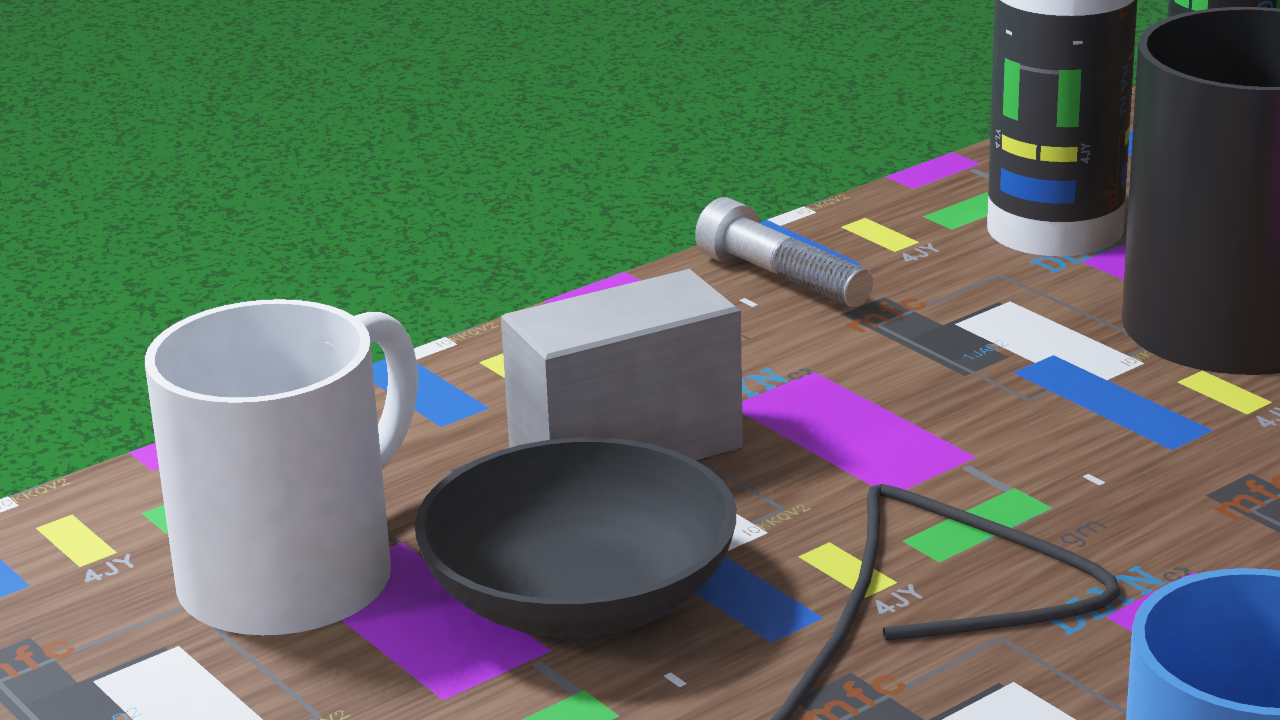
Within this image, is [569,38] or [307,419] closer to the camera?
[307,419]

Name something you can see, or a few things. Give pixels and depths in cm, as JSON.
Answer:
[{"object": "block", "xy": [629, 367], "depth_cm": 85.3}, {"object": "bowl", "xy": [576, 534], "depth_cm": 83.4}]

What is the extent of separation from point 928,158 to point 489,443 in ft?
6.140

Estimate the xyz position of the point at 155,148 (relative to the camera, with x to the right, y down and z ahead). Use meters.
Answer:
(-0.534, -0.233, 2.816)

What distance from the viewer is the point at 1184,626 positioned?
668 millimetres

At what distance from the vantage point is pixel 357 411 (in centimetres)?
78.1

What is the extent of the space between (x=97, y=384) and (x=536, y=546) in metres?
1.562

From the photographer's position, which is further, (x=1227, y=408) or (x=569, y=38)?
(x=569, y=38)

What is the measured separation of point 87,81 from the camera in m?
3.006

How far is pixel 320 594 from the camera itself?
0.794 m

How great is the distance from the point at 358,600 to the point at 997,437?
236 millimetres

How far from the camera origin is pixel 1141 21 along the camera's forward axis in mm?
3068

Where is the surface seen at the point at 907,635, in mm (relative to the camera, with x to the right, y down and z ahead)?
(82, 84, 780)

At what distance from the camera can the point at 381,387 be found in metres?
0.940

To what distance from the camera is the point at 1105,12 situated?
0.975 meters

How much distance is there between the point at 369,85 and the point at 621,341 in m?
2.162

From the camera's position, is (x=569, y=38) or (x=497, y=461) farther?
(x=569, y=38)

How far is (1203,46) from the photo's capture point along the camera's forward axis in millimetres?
951
